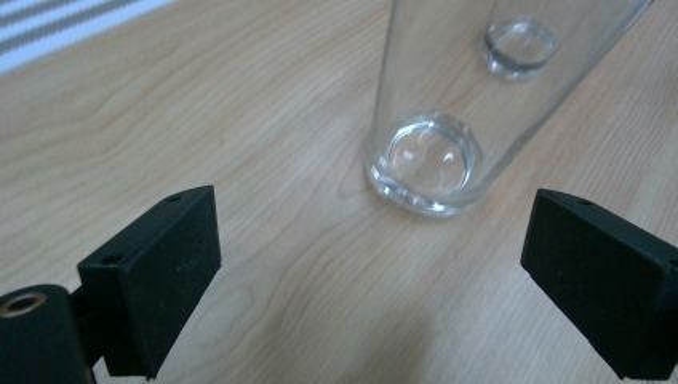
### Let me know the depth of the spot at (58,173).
approx. 15.0 cm

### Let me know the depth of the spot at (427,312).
approx. 13.1 cm

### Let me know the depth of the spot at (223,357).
approx. 11.7 cm

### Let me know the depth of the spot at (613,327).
approx. 6.9 cm

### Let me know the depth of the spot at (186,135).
approx. 16.6 cm

